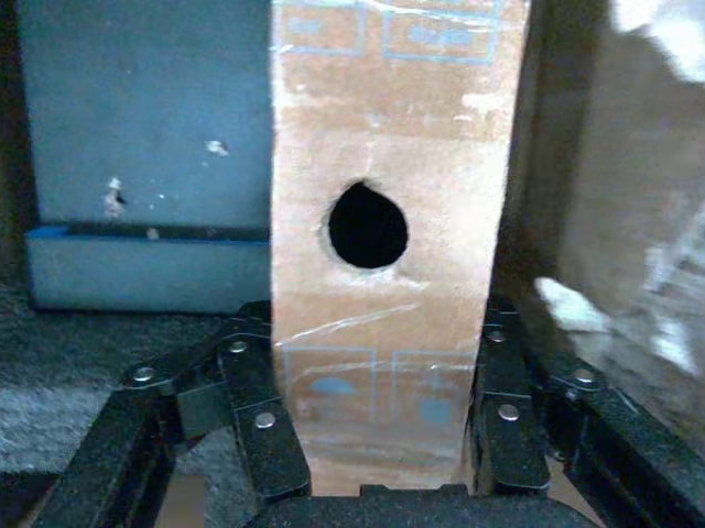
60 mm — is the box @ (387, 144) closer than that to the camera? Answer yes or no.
no
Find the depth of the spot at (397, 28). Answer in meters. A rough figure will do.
0.09 m
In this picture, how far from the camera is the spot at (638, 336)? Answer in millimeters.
124 mm
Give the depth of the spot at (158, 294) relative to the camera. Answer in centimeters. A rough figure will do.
23 cm
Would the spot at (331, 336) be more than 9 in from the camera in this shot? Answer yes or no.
no
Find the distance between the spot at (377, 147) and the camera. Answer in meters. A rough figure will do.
0.10 m
